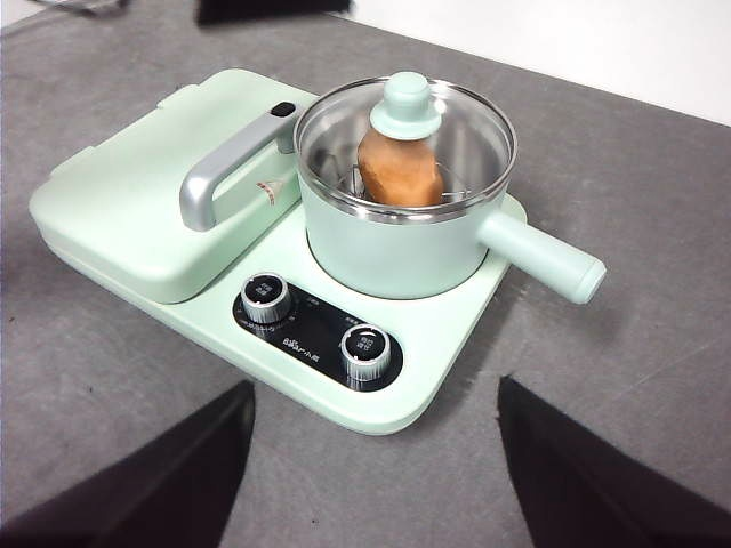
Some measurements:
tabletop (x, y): 640,378
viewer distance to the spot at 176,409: 39 cm
